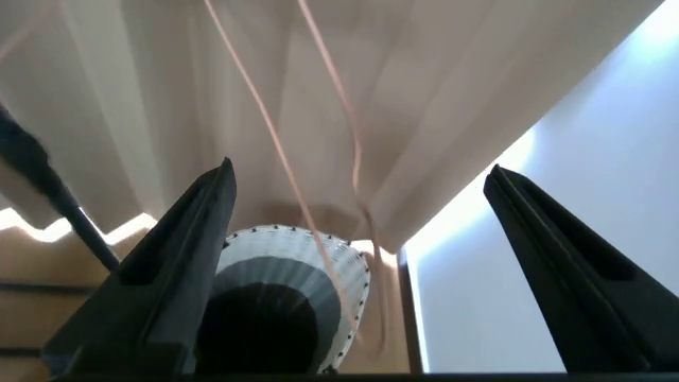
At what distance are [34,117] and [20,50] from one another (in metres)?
0.178

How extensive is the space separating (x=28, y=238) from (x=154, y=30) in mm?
782

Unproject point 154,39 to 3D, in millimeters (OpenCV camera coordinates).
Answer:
(-288, -242, 534)

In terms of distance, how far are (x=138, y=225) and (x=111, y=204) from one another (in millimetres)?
107

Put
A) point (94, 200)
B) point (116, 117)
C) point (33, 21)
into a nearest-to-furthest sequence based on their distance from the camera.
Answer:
point (33, 21) < point (116, 117) < point (94, 200)

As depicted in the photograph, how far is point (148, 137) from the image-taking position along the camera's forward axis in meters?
0.724

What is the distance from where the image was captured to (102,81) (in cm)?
58.3

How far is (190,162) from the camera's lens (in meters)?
0.814

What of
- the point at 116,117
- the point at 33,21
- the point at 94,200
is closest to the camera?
the point at 33,21

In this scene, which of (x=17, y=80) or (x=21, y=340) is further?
(x=21, y=340)

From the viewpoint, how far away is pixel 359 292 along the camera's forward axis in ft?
2.446

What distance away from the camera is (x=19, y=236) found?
91.5 cm

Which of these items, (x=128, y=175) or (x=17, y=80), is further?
(x=128, y=175)

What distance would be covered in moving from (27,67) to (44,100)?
0.078 m

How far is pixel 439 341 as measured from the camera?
94.2 cm

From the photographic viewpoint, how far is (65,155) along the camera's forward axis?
756 millimetres

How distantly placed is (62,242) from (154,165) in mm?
405

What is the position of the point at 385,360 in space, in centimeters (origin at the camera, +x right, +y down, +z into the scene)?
(14.8, 51.0, 104.0)

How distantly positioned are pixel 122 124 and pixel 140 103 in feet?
0.280

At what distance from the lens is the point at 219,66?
585 mm

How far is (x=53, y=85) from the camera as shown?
58.0cm

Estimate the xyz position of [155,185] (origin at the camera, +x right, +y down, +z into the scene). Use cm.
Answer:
(-47.4, -2.0, 88.8)
